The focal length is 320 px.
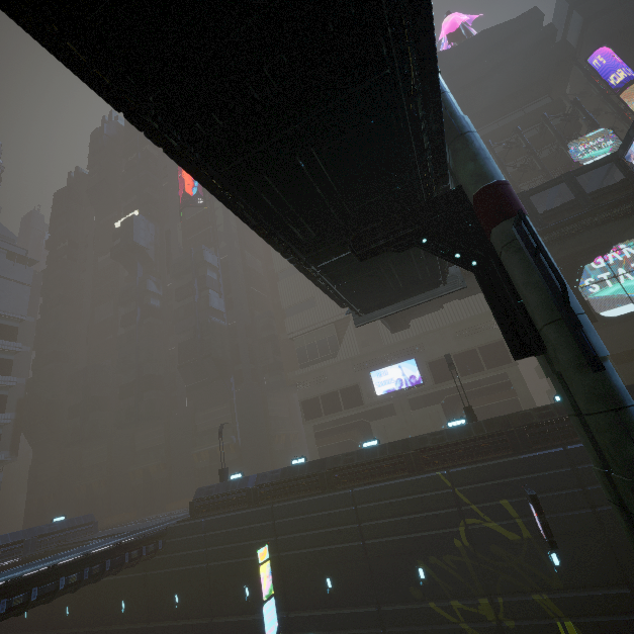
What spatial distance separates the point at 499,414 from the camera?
102 ft

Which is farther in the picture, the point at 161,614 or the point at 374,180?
the point at 161,614

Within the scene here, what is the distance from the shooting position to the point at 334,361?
1565 inches

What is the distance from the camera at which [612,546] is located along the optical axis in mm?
15020

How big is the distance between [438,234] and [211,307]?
41.8m

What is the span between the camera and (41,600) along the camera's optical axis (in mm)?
17725

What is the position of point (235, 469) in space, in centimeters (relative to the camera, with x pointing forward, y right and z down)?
(4078, -1031, 1924)

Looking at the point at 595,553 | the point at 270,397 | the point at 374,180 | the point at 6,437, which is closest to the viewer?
the point at 374,180

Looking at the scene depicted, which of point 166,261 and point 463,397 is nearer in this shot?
point 463,397

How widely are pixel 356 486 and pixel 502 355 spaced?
834 inches

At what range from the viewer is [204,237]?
55217 mm

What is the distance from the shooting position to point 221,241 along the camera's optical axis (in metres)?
54.4

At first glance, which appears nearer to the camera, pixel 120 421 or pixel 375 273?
pixel 375 273

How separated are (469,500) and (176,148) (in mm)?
20726

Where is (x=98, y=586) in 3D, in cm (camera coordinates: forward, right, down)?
(2631, -1772, 2191)

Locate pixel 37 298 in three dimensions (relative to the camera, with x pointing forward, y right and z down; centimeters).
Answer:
(6387, -5467, -358)

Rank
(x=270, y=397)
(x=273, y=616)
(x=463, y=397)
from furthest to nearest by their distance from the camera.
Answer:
(x=270, y=397) → (x=463, y=397) → (x=273, y=616)

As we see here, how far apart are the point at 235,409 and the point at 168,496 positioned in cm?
1496

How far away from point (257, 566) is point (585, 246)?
30.8 metres

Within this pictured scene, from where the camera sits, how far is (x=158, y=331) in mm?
51539

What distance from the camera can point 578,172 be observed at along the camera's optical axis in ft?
67.8

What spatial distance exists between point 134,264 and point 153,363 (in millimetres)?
20068

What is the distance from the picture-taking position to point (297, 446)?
48.2 m
